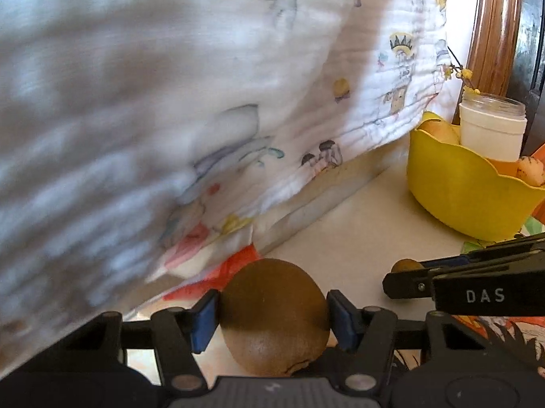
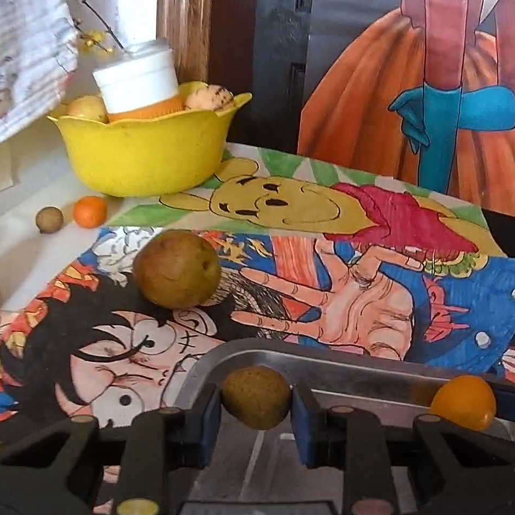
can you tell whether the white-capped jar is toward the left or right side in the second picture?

left

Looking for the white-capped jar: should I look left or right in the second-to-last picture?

right

